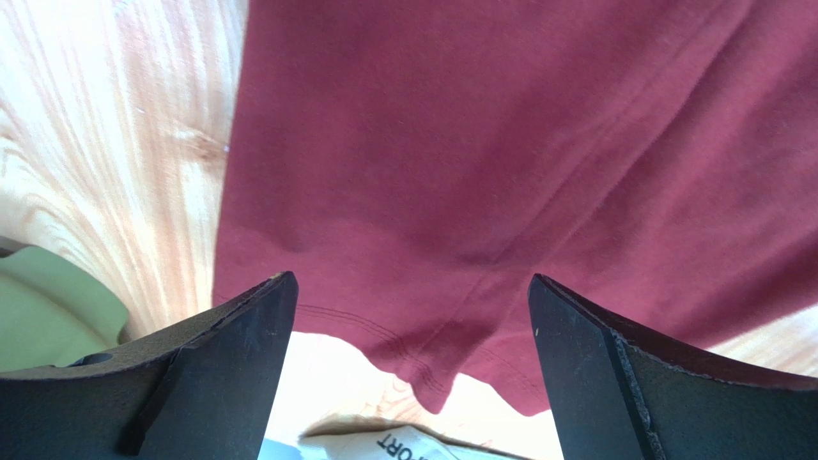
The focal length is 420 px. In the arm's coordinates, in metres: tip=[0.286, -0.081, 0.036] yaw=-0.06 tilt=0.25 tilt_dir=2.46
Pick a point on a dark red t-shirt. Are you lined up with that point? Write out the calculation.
Dark red t-shirt: at (487, 141)
Spot straight below the gripper: (423, 249)
Gap right in the image ≈ 0.019 m
Gap up in the image ≈ 0.047 m
Image right, in the arm's axes = (cos(yaw), sin(yaw)) = (cos(-0.06), sin(-0.06)) = (0.998, -0.060)
Image up, in the arm's axes = (-sin(yaw), cos(yaw)) = (0.060, 0.998)
Move = gap right * image right + gap up * image up = 0.019 * (0.998, -0.060) + 0.047 * (0.060, 0.998) = (0.022, 0.046) m
New position = tip + move = (0.286, -0.081) + (0.022, 0.046) = (0.308, -0.035) m
Length of the move = sqrt(0.022^2 + 0.046^2) = 0.051 m
Lined up (within 0.02 m)? 0.051 >= 0.02, so no
